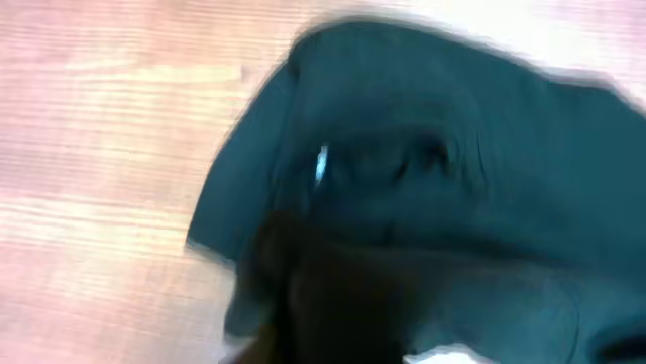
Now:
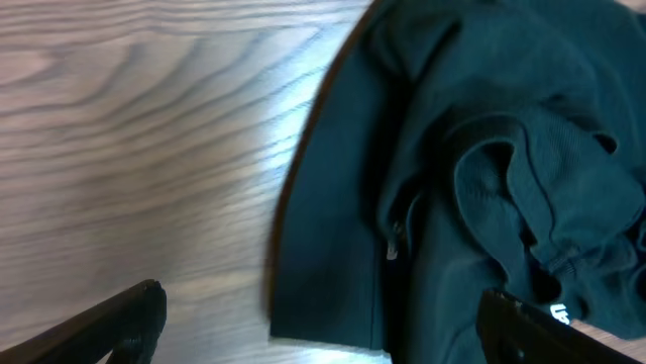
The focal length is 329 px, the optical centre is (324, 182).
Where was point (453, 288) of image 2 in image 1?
[465, 296]
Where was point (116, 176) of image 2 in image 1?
[253, 147]
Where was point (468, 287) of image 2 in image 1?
[479, 301]
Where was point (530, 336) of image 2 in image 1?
on the gripper
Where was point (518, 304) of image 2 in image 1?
on the gripper
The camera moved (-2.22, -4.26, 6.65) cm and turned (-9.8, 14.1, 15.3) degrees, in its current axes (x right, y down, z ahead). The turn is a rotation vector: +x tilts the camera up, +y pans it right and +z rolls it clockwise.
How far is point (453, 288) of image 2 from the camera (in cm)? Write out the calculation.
Match in image 1: (465, 296)
Lens distortion: small
Corrected for the turn = (465, 296) rotated by (9.8, -14.1, -15.3) degrees = (389, 204)
Disparity in y = 204 − 288 = -84 px
Pixels from centre = 204 − 182 = 22 px
Depth = (focal length × move down − pixels from centre × move ahead) / disparity = (329 × (-4.26) − 22 × 6.65) / (-84) = (-1401.54 − 146.3) / (-84) = -1547.84 / (-84) = 18.4 cm
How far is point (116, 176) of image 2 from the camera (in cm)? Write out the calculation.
Match in image 1: (253, 147)
Lens distortion: small
Corrected for the turn = (253, 147) rotated by (9.8, -14.1, -15.3) degrees = (143, 117)
Disparity in y = 117 − 176 = -59 px
Pixels from centre = 117 − 182 = -65 px
Depth = (focal length × move down − pixels from centre × move ahead) / disparity = (329 × (-4.26) − (-65) × 6.65) / (-59) = (-1401.54 − (-432.25)) / (-59) = -969.29 / (-59) = 16.4 cm
